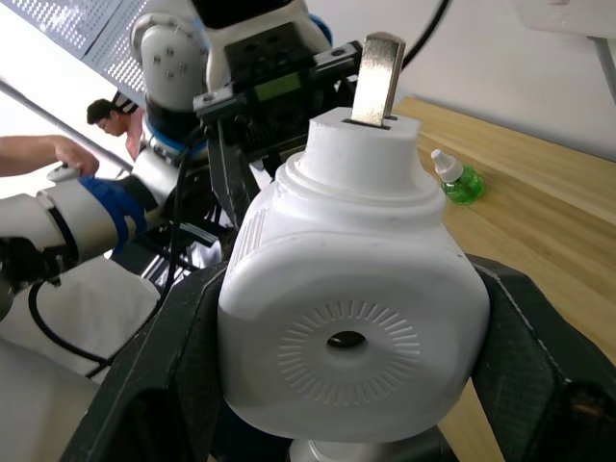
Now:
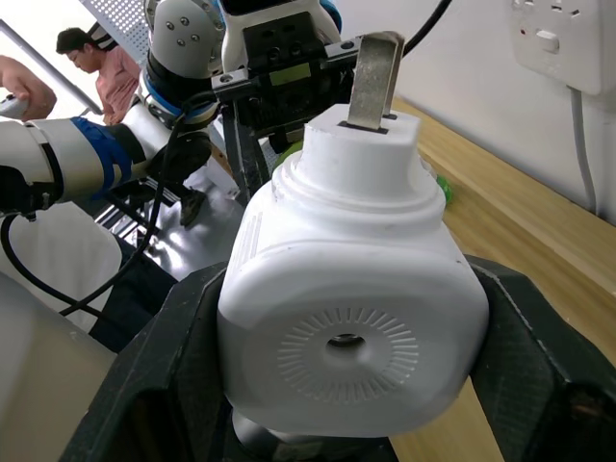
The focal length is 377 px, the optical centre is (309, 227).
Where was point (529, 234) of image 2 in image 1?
[581, 210]
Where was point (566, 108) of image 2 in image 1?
[593, 63]
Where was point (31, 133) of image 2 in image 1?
[38, 200]
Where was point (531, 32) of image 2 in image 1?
out of view
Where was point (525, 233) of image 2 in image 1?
[575, 210]
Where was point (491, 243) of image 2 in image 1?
[538, 229]
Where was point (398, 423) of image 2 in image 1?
on the gripper
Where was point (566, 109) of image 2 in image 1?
[594, 64]
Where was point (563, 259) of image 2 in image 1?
out of view
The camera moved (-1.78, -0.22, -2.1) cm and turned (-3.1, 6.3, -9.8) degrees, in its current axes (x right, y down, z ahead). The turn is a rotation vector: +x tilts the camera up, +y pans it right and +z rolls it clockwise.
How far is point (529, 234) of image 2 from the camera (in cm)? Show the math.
Match in image 1: (581, 210)
Lens distortion: small
Corrected for the turn = (581, 210) rotated by (3.1, -6.3, 9.8) degrees = (523, 232)
Parallax in x = 523 - 529 = -6 px, too small to triangulate
Depth by eye ≈ 43.9 cm
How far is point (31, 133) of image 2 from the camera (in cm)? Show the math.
Match in image 1: (38, 200)
Lens distortion: too large to triangulate
Depth by eye ≈ 28.5 cm
